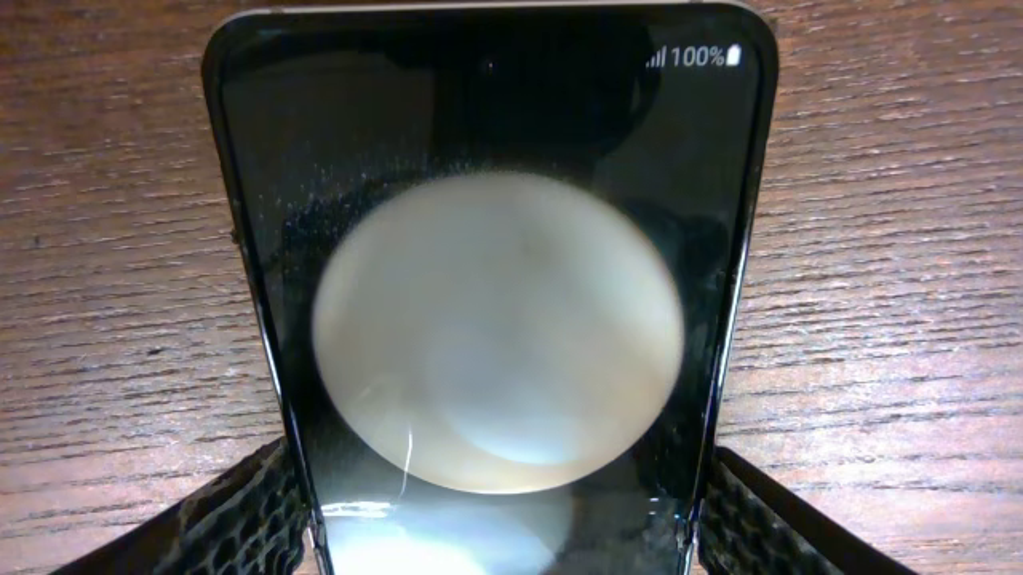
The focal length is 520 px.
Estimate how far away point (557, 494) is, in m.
0.087
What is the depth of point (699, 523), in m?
0.094
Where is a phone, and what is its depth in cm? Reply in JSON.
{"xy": [601, 96], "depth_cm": 6.7}
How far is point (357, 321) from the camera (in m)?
0.075
